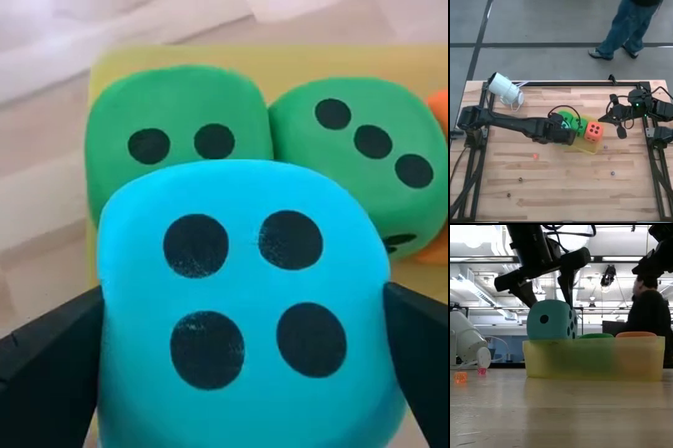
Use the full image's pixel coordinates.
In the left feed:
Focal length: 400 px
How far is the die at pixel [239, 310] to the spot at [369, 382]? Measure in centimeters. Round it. 3
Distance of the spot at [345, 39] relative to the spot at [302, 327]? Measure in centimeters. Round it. 27
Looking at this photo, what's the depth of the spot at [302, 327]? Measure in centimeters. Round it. 9
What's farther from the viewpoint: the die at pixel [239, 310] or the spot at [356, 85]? spot at [356, 85]
